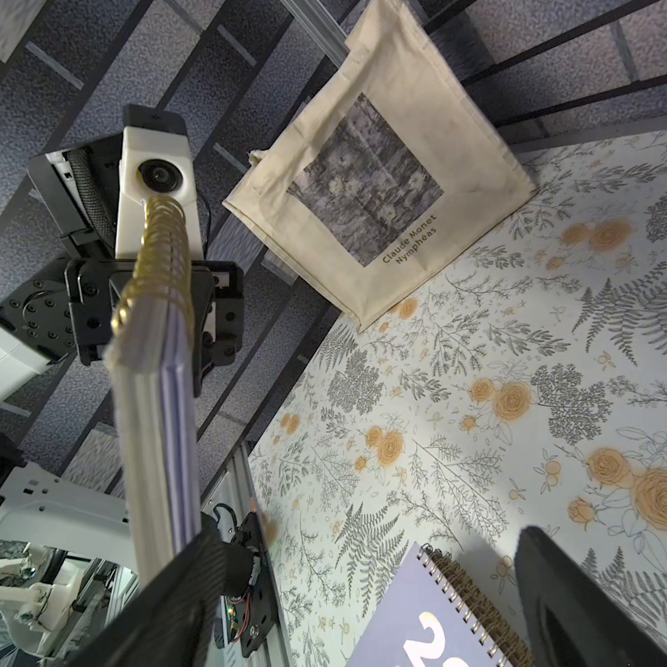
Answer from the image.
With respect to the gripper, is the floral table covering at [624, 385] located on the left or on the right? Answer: Right, judging by the image.
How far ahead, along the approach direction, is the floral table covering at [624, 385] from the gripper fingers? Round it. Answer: 8 inches forward.
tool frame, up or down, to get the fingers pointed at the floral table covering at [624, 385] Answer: It's down.
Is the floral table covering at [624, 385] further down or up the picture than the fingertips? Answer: The floral table covering at [624, 385] is further up in the picture.
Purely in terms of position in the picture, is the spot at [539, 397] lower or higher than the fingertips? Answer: The spot at [539, 397] is higher in the picture.
